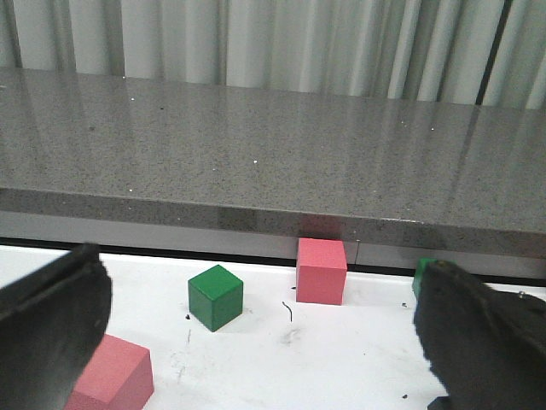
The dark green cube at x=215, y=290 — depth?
47.9 centimeters

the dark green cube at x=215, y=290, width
7.1 centimeters

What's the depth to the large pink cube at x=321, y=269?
51.4 centimeters

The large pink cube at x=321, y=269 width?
6.0 centimeters

